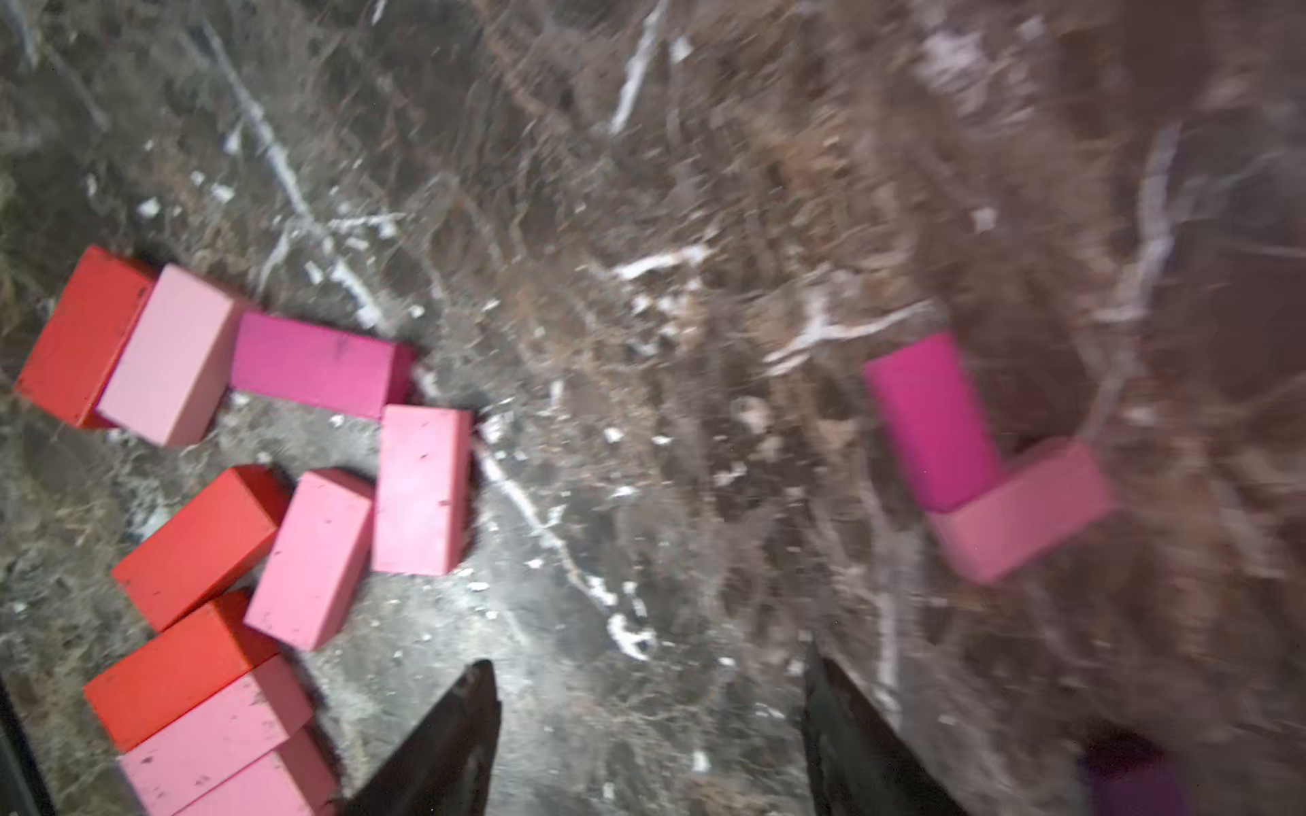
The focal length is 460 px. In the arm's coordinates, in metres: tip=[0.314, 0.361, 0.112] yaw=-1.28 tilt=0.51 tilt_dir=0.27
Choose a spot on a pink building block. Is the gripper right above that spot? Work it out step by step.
Pink building block: pixel (324, 539)
Where the gripper would land: (647, 560)
Offset right in the picture: about -0.125 m
Offset up in the picture: about 0.010 m
Picture right, in the arm's axes = (cos(yaw), sin(yaw)) = (cos(-1.28), sin(-1.28)) = (0.287, -0.958)
Picture up, in the arm's axes = (-sin(yaw), cos(yaw)) = (0.958, 0.287)
Move = offset right * picture right + offset up * picture up = -0.125 * (0.287, -0.958) + 0.010 * (0.958, 0.287) = (-0.026, 0.123) m
New position = tip + move = (0.314, 0.361) + (-0.026, 0.123) = (0.288, 0.484) m
Distance to move = sqrt((-0.026)^2 + 0.123^2) = 0.126 m
Lined up (within 0.02 m)? 0.126 >= 0.02, so no
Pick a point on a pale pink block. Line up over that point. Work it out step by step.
Pale pink block: pixel (260, 709)
Where the gripper would land: (647, 560)
Offset right in the picture: about -0.150 m
Offset up in the picture: about -0.051 m
Picture right, in the arm's axes = (cos(yaw), sin(yaw)) = (cos(-1.28), sin(-1.28)) = (0.287, -0.958)
Picture up, in the arm's axes = (-sin(yaw), cos(yaw)) = (0.958, 0.287)
Move = offset right * picture right + offset up * picture up = -0.150 * (0.287, -0.958) + (-0.051) * (0.958, 0.287) = (-0.092, 0.129) m
New position = tip + move = (0.314, 0.361) + (-0.092, 0.129) = (0.222, 0.490) m
Distance to move = sqrt((-0.092)^2 + 0.129^2) = 0.158 m
Lined up to begin with (within 0.02 m)? 0.158 >= 0.02, so no
